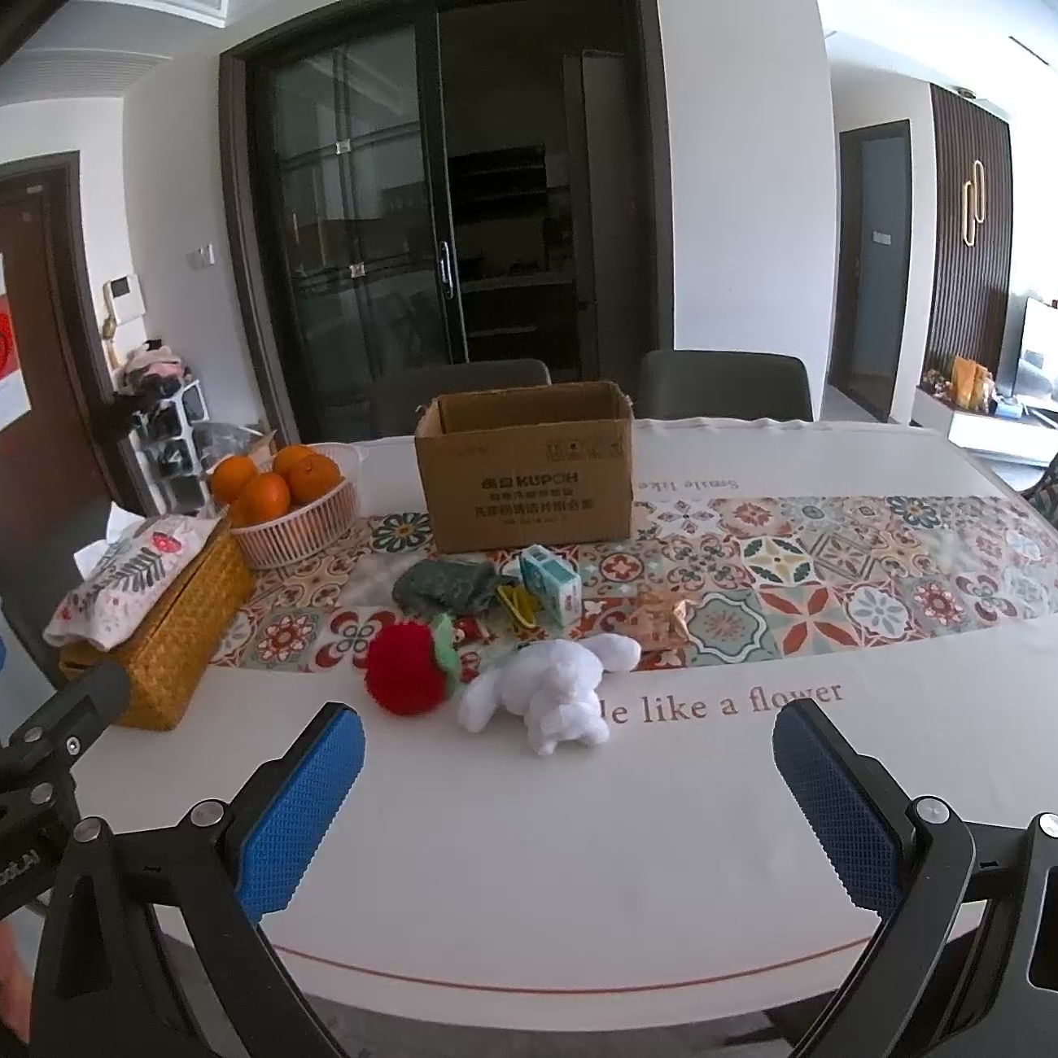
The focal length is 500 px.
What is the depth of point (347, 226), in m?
1.39
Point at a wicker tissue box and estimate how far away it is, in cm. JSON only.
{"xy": [168, 652], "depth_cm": 38.5}
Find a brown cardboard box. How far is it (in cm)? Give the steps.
Position in the image: (534, 465)
Edges: (420, 475), (630, 458)
Span in pixels = √((630 - 420)² + (475 - 458)²) = 211 px
Real span ≈ 22.7 cm
Distance = focal length × real span / span in pixels = 500 × 22.7 / 211 = 53.8 cm
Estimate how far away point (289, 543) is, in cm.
57.6
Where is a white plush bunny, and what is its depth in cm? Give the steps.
Position in the image: (548, 684)
Edges: (544, 641), (556, 745)
Span in pixels = √((556 - 544)² + (745 - 641)²) = 105 px
Real span ≈ 8.2 cm
Distance = focal length × real span / span in pixels = 500 × 8.2 / 105 = 39.0 cm
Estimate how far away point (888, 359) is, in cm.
273.6
